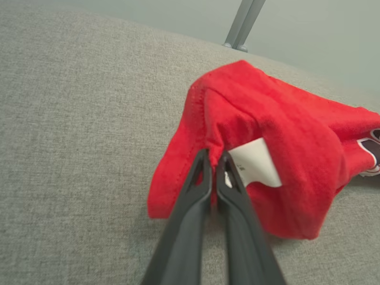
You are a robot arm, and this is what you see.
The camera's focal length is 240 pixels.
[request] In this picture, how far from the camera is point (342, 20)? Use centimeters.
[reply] 66.5 centimeters.
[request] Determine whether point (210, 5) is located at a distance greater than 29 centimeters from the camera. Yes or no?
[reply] Yes.
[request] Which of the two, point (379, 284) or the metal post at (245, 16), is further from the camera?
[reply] The metal post at (245, 16).
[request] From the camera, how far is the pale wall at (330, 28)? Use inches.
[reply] 26.9 inches.
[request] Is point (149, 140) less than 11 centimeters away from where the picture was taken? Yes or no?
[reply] No.
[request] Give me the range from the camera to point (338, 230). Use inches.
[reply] 7.0 inches.
